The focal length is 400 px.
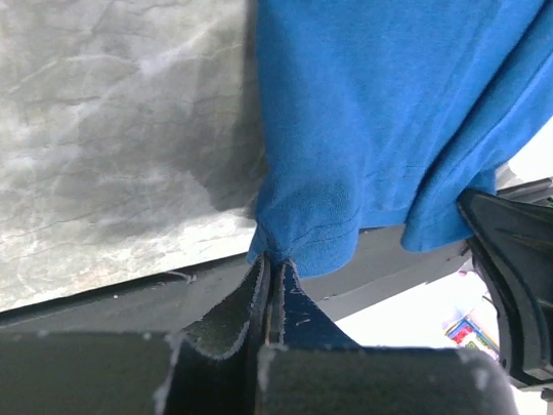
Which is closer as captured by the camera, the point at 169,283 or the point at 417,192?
the point at 169,283

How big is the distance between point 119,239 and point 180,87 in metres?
0.06

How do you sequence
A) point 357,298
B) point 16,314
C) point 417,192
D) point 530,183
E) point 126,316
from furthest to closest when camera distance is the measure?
point 530,183 > point 357,298 > point 417,192 > point 126,316 > point 16,314

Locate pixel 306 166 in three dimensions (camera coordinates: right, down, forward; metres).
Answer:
(0.011, -0.015, 0.144)

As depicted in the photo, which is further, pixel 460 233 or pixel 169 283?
pixel 460 233

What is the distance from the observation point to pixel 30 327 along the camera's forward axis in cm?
15.1

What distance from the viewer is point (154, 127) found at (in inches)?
4.77

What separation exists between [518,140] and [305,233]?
0.562ft

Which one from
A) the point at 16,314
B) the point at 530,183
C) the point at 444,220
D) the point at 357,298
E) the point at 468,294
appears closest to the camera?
the point at 16,314

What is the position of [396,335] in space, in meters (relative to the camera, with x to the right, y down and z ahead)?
(0.172, 0.183, 0.561)

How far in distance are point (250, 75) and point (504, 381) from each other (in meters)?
0.11

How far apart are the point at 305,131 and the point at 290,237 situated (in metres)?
0.04

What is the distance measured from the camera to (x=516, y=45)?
18.5cm

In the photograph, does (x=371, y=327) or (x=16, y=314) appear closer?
(x=16, y=314)

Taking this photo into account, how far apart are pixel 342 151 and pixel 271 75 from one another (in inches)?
1.71

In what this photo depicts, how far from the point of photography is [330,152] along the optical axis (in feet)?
0.48

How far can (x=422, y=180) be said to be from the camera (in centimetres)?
22.5

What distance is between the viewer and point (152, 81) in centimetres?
11.1

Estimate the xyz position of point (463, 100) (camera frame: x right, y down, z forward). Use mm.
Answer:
(92, -52, 194)

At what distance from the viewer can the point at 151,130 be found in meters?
0.12

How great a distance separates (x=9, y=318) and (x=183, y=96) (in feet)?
0.34

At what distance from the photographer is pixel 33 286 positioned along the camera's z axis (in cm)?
14.0

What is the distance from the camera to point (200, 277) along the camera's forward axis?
0.616ft
